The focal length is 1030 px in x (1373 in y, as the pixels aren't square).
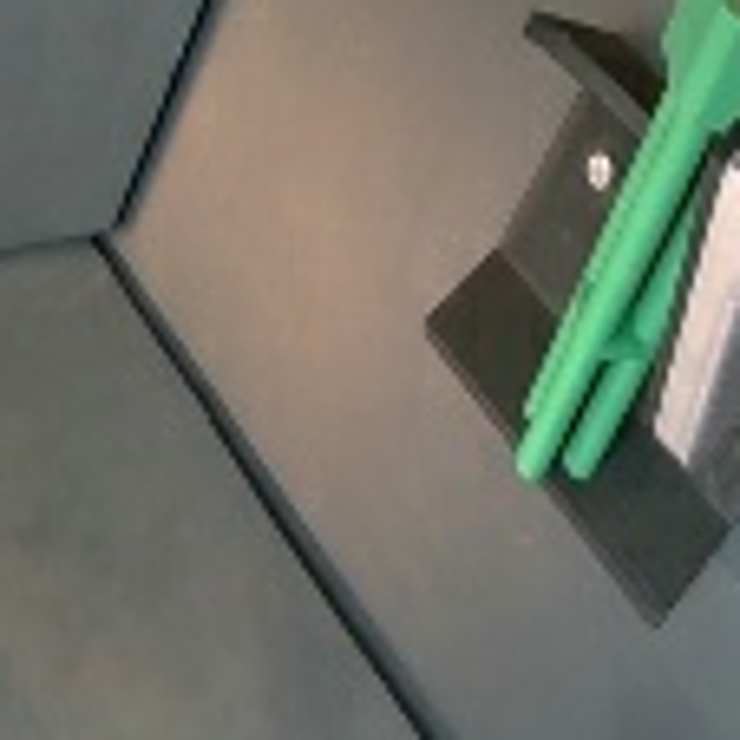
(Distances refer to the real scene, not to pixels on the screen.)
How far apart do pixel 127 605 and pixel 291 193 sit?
0.159m

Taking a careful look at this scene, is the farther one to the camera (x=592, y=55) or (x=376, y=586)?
(x=376, y=586)

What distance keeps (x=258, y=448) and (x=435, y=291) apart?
0.115 m

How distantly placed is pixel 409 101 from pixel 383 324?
73mm

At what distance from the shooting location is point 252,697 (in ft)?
1.489

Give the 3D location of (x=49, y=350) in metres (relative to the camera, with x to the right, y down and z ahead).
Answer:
(-0.160, -0.008, 0.516)

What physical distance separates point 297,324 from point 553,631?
0.155 meters

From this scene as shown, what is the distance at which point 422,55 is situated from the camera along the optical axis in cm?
42.1

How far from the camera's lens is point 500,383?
382 mm

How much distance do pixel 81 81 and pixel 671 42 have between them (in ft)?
1.013

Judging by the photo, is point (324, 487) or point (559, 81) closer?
point (559, 81)

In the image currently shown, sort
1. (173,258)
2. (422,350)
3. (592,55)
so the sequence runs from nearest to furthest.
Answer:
(592,55)
(422,350)
(173,258)

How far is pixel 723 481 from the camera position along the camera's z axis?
0.362 m

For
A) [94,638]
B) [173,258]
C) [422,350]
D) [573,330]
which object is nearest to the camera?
[573,330]

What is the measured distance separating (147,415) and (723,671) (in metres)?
0.278

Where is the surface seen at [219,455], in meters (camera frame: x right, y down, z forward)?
(-0.071, 0.030, 0.492)

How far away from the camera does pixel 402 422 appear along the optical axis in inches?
17.53

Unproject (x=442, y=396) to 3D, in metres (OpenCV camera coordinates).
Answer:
(0.031, 0.008, 0.433)

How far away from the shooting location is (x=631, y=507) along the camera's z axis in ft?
1.196

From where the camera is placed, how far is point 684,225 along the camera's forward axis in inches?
12.09

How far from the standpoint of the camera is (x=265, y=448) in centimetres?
48.9

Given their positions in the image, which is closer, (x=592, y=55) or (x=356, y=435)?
(x=592, y=55)

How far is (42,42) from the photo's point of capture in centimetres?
48.1
